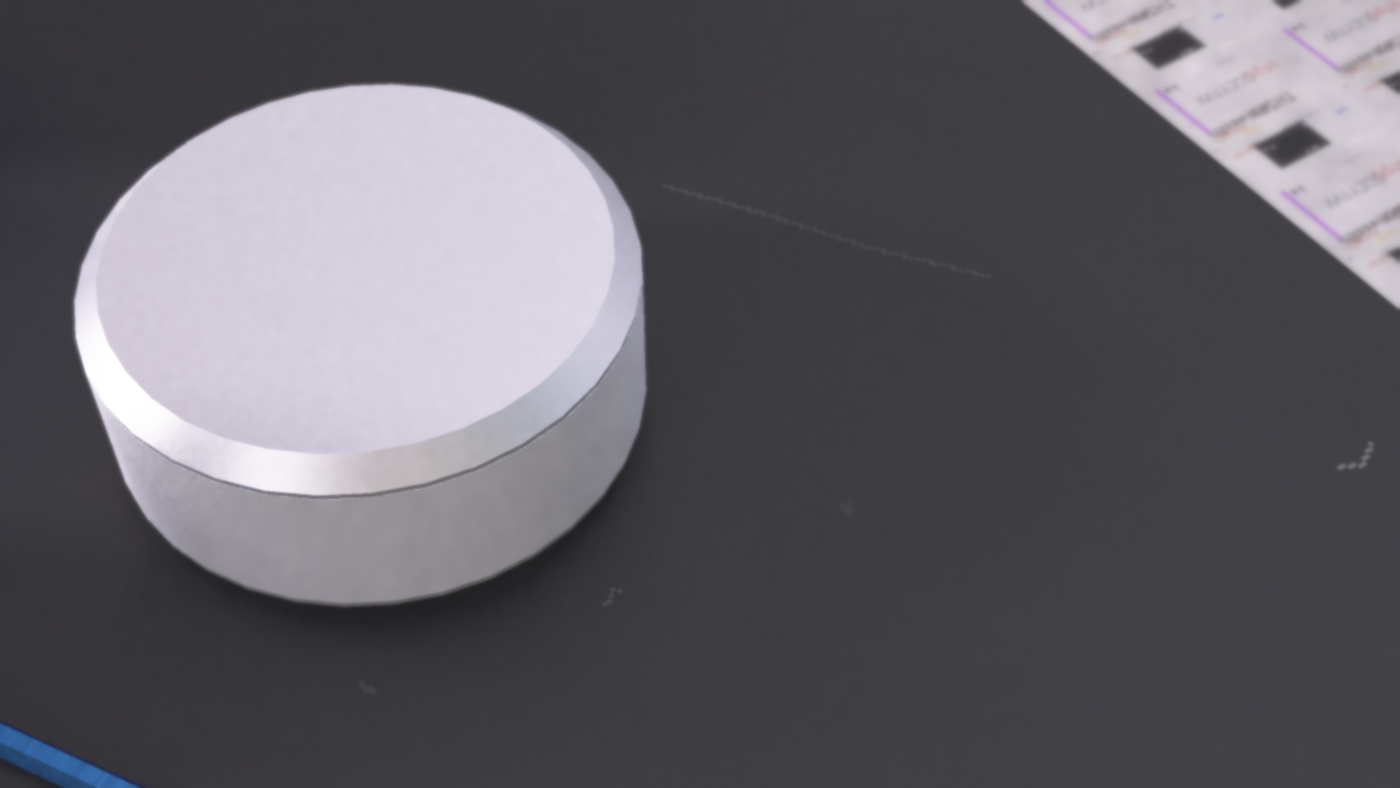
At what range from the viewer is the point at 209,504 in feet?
0.890

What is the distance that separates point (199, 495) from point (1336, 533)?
172 mm

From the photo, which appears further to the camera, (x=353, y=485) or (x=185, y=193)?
(x=185, y=193)

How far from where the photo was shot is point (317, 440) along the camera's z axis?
264 mm

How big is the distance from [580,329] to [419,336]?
2.3 centimetres

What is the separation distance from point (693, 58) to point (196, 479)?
0.479 ft

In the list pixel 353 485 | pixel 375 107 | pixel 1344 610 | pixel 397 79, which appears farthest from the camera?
pixel 397 79

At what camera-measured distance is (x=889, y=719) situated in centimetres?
27.6

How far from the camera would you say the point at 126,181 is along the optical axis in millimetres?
348

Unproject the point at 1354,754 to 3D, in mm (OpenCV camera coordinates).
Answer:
(93, 51, 273)

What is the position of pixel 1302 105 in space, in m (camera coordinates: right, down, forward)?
(0.563, -0.270, 1.794)

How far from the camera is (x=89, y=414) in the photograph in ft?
1.025

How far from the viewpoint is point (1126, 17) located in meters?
1.877

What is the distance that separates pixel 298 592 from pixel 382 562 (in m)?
0.016

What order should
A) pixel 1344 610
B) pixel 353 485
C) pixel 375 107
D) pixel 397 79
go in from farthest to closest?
pixel 397 79
pixel 375 107
pixel 1344 610
pixel 353 485

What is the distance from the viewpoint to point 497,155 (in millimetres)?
302

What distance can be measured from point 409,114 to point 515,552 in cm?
7.4

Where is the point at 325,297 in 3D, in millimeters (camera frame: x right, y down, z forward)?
(-55, -14, 282)

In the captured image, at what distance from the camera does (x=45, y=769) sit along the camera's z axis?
267 millimetres

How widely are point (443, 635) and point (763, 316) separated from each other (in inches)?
3.19

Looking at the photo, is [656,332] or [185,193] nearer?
[185,193]

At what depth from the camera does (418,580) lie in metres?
0.281
